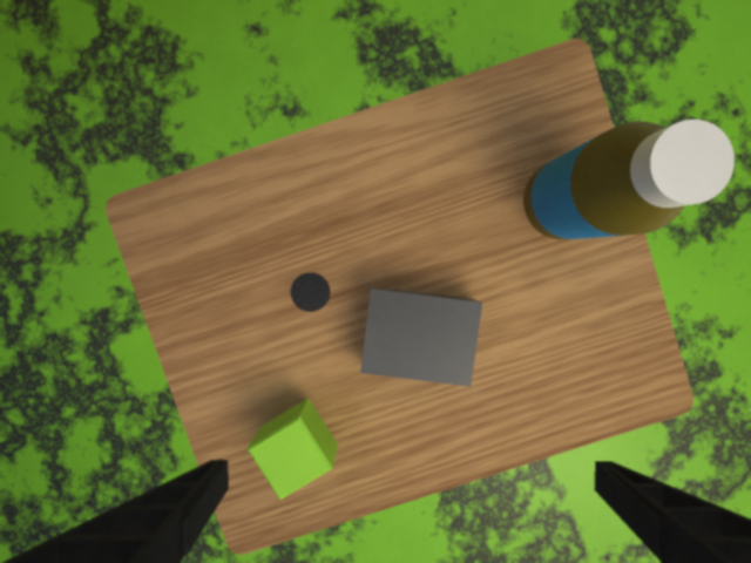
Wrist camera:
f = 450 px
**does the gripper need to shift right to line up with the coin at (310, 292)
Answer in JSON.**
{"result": false}

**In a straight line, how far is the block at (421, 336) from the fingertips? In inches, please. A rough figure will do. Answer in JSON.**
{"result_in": 5}

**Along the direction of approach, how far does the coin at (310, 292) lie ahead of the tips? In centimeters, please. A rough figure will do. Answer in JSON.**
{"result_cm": 16}

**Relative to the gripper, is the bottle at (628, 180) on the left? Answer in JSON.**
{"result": false}

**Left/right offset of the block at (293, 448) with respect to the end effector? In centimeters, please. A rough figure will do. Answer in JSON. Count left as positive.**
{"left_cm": 5}

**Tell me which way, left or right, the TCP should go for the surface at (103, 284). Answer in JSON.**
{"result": "left"}

